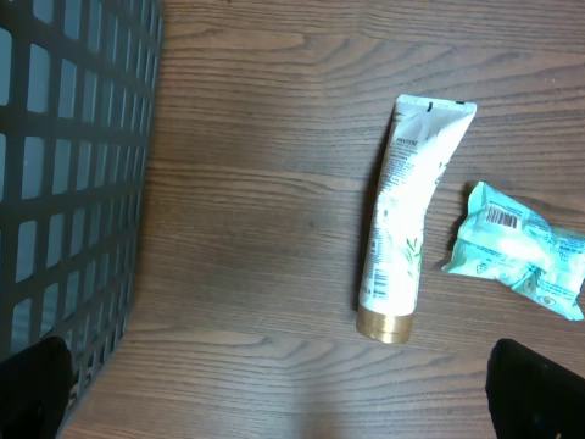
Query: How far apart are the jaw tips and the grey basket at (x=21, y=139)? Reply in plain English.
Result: Measured from the fingertips, the grey basket at (x=21, y=139) is 13.1 centimetres away.
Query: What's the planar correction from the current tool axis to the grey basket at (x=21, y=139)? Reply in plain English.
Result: The sideways and vertical offset from the gripper's axis to the grey basket at (x=21, y=139) is 9.8 centimetres left and 3.3 centimetres up.
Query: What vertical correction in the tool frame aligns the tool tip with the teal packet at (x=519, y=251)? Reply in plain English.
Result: In the gripper's own frame, the vertical correction needed to align with the teal packet at (x=519, y=251) is 9.2 centimetres down.
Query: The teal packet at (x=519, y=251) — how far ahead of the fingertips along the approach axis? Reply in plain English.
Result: The gripper's remaining advance to be level with the teal packet at (x=519, y=251) is 20.8 centimetres.
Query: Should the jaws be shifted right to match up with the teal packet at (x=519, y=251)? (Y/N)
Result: Y.
